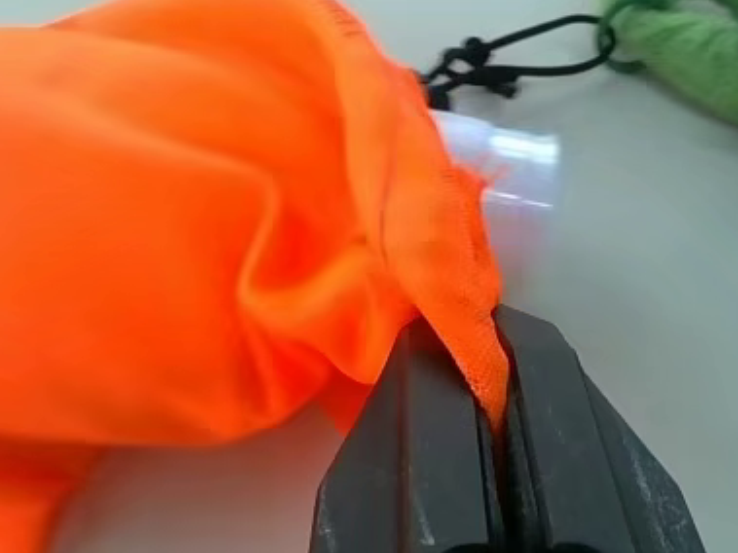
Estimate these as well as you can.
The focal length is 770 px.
What's the depth to the spot at [666, 0]?
20.9 centimetres

distance camera the spot at [16, 518]
12.4 centimetres

Could you estimate how far the spot at [308, 341] is from the camera?
10.7 centimetres

What's the camera's distance to the spot at [32, 104]?
12.9 centimetres

